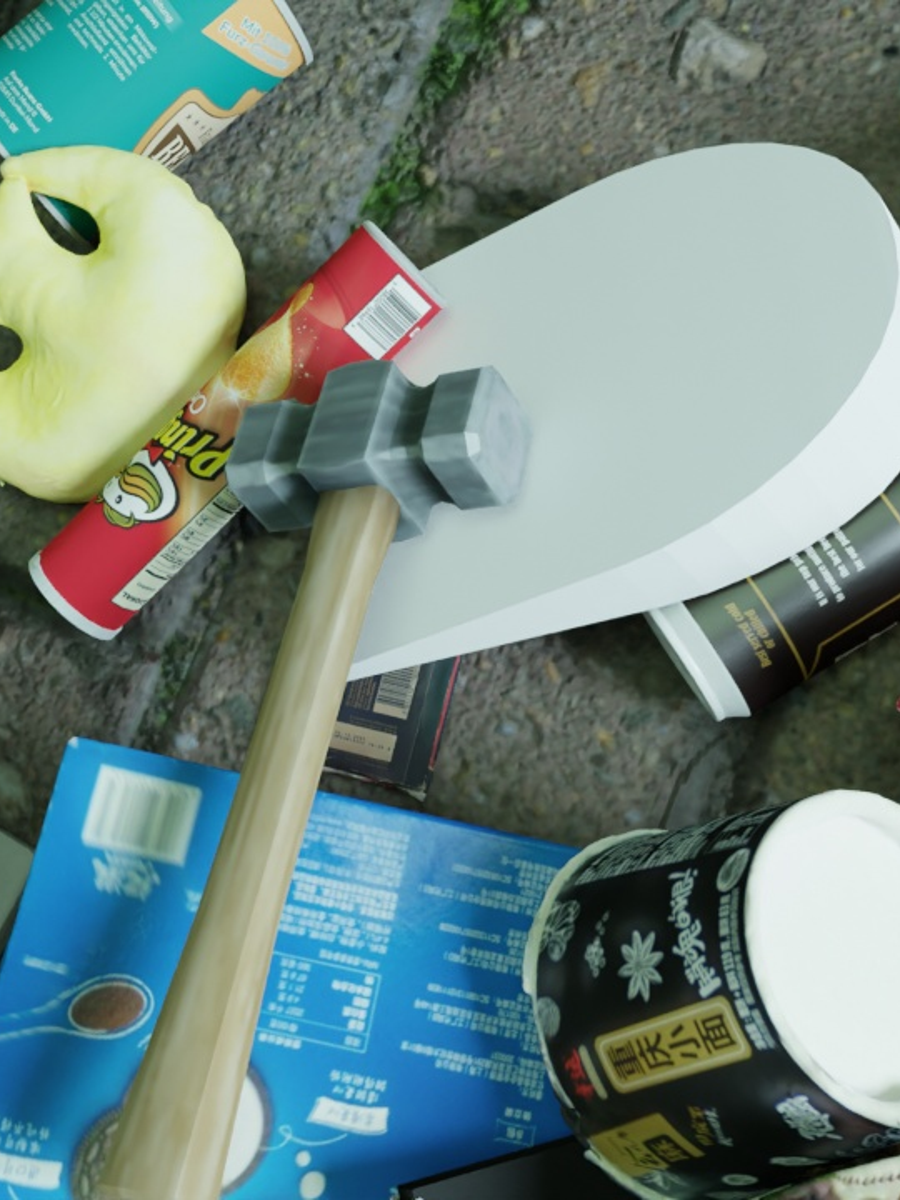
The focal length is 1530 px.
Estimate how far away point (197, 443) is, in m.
0.654
